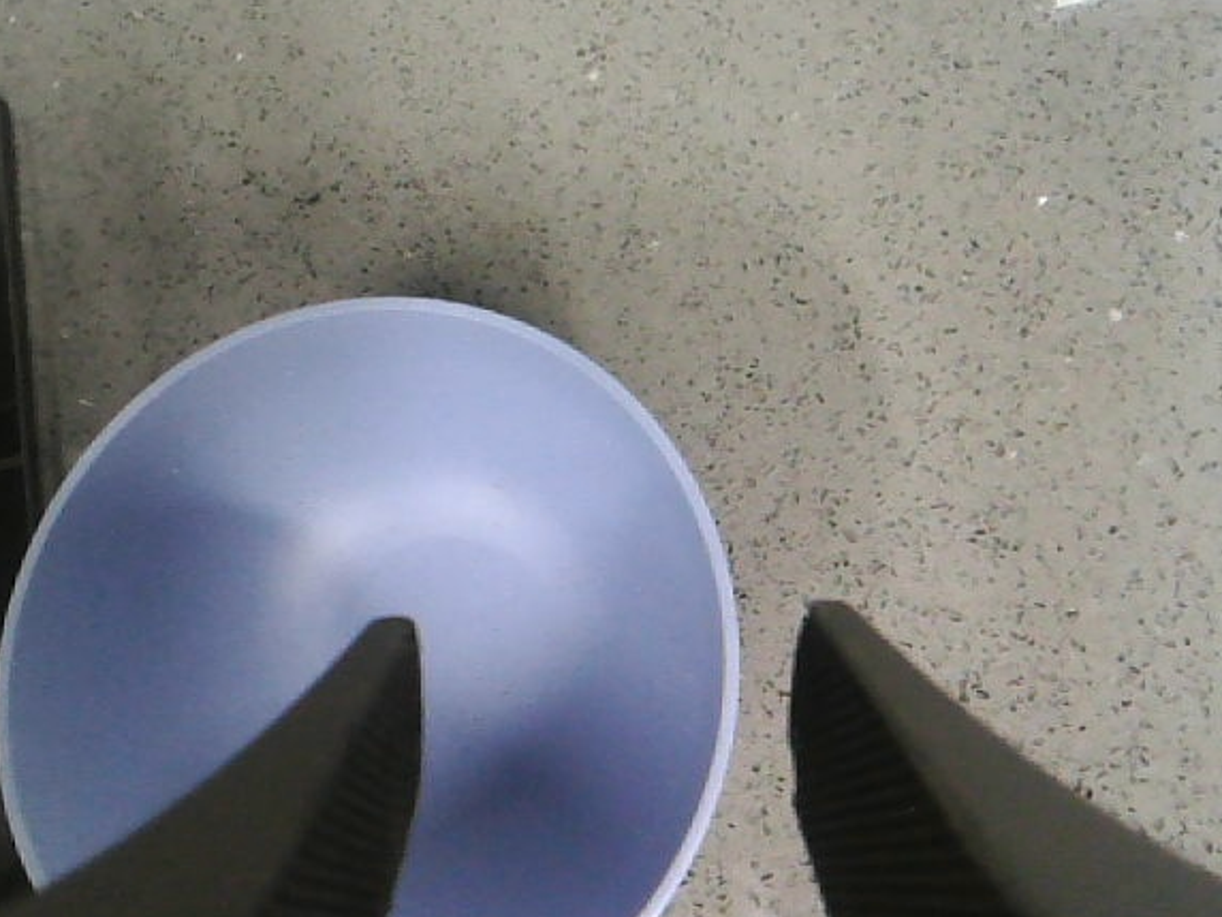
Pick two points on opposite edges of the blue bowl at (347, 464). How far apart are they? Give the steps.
Real span ≈ 14.9 cm
Opposite edges: (23, 564), (736, 662)
Apparent span = sqrt((736 - 23)^2 + (662 - 564)^2) = 720 px
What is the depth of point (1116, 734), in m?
0.262
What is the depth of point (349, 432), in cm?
27.0
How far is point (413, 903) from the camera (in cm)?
22.7
